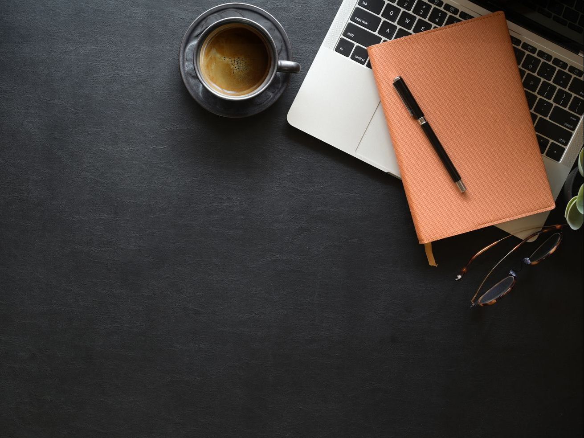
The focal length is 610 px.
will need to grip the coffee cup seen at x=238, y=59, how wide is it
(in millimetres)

About 84 mm.

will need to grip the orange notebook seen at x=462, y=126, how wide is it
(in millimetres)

About 145 mm.

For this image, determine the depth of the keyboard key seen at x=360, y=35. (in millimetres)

Around 637 mm.

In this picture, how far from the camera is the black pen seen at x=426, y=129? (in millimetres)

Somewhere near 627 mm.

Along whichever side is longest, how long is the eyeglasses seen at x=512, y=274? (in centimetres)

Roughly 13.1 cm.

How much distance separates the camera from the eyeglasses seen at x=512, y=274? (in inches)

About 26.3 in.

